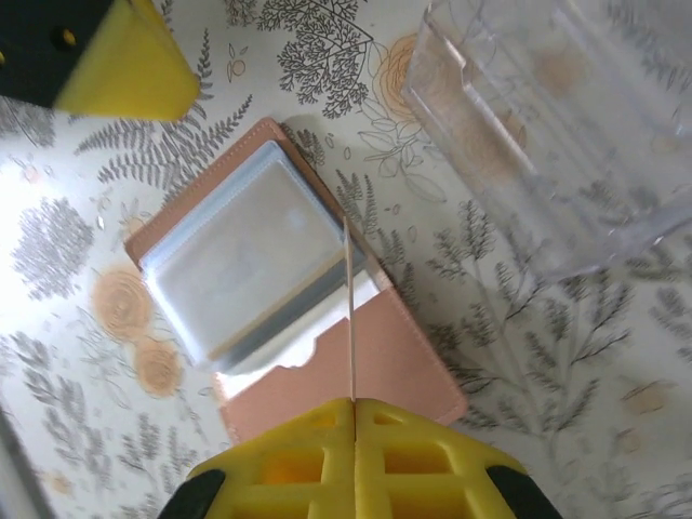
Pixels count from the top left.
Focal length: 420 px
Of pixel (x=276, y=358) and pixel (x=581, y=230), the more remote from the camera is pixel (x=276, y=358).
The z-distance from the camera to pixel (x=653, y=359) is 16.5 centimeters.
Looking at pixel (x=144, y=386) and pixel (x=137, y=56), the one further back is pixel (x=144, y=386).
